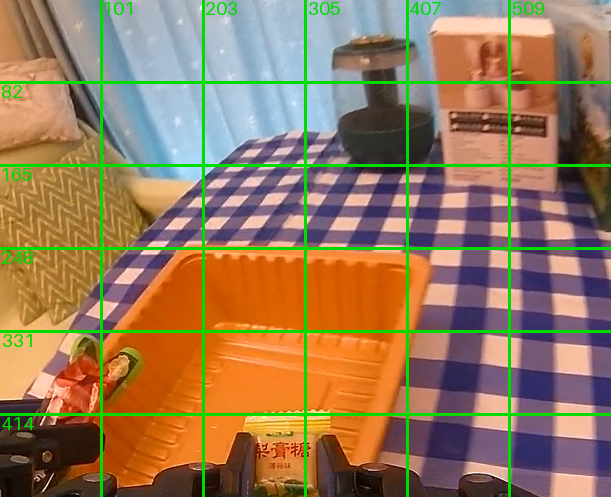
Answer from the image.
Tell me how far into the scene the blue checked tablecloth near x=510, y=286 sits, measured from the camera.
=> 374 millimeters
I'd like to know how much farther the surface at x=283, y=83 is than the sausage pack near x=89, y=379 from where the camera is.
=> 787 millimeters
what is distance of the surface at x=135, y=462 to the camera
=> 302 millimeters
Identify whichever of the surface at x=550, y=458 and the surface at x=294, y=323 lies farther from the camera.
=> the surface at x=294, y=323
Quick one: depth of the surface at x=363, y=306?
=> 351 millimeters
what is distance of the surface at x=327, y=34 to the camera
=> 853 millimeters
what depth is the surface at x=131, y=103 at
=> 1304 millimeters
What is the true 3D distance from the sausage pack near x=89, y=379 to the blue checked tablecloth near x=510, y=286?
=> 324 millimeters
